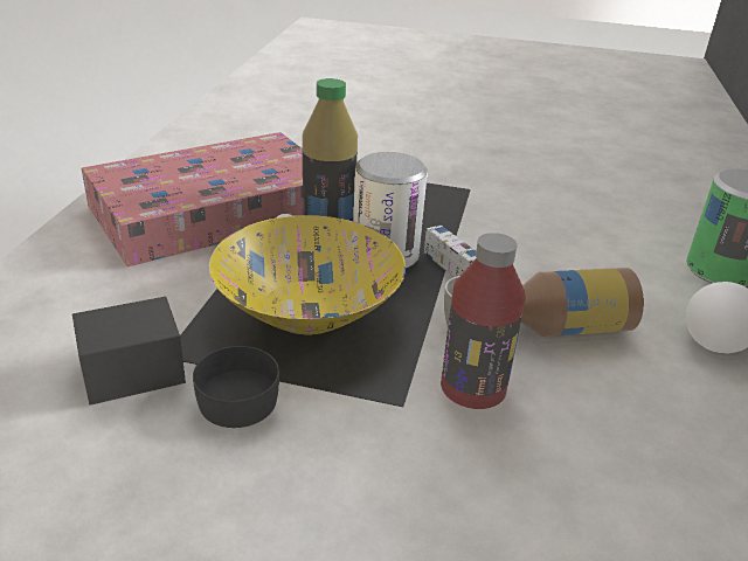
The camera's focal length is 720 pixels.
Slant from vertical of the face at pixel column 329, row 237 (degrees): 41°
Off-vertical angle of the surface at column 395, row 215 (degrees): 0°
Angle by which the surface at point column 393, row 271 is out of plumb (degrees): 38°
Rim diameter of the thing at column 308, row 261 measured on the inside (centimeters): 18cm
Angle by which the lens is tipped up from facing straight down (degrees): 57°
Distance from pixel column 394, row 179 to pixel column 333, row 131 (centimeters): 8cm
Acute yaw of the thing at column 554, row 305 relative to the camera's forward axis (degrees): 78°
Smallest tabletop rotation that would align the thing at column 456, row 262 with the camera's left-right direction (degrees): 58°
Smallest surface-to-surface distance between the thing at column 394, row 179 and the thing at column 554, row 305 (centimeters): 12cm
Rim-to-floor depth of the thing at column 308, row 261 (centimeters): 5cm
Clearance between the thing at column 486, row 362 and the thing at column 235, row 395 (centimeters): 14cm
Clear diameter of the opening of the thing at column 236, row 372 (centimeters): 7cm
